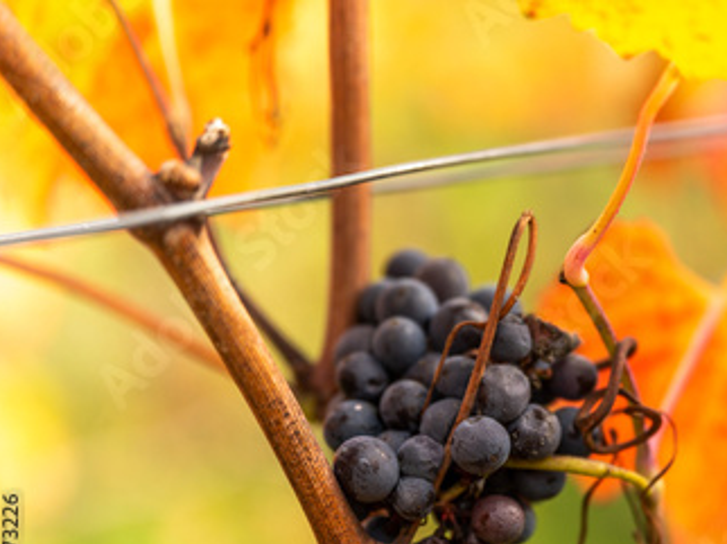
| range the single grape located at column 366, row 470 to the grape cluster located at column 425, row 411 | 2.0 cm. |
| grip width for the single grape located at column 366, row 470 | 1.2 cm. |
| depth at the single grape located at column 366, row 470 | 28.1 cm. |
